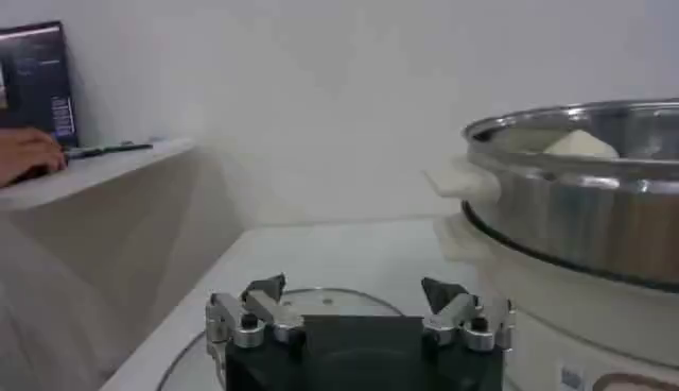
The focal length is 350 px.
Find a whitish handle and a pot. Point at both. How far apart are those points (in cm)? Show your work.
Whitish handle: at (460, 181), depth ≈ 27.2 cm
Pot: at (584, 210), depth ≈ 20.4 cm
Offset in the image plane ≈ 5.3 cm
Depth offset = 27.2 - 20.4 = 6.8 cm
Distance = √(offset in the image plane² + depth offset²) = √(5.3² + 6.8²) = 8.6 cm
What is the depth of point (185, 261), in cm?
83.9
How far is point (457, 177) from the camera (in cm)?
27.9
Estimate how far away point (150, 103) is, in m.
0.723
